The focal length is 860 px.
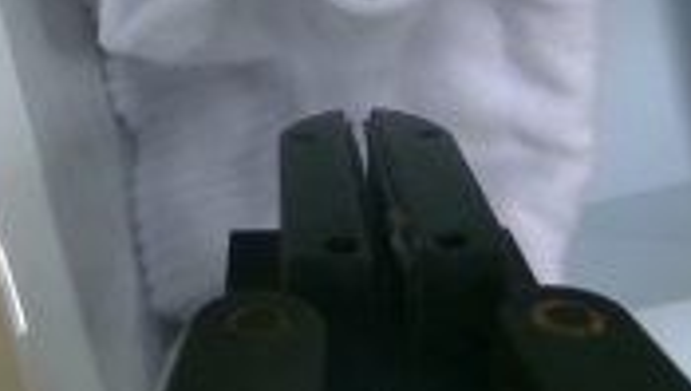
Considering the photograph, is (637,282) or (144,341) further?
(637,282)

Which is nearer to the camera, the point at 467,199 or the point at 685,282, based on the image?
the point at 467,199

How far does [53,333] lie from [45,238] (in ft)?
0.04

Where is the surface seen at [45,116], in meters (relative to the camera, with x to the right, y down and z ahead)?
(-0.037, -0.010, 0.102)

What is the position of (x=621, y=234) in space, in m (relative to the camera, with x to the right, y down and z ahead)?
(0.052, 0.007, 0.169)

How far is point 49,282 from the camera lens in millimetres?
100

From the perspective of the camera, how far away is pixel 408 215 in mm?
83

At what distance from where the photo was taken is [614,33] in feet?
0.59

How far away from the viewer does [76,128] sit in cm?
10.7

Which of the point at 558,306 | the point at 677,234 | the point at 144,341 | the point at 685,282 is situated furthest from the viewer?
the point at 677,234

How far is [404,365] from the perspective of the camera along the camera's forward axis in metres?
0.08

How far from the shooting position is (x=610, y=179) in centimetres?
18.7

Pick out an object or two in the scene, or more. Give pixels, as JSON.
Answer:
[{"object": "white sock", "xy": [377, 33]}]

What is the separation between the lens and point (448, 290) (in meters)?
0.08

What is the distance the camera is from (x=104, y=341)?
4.28 inches

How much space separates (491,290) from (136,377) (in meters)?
0.06

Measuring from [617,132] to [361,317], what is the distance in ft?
0.40

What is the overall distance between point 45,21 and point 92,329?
4.0 cm
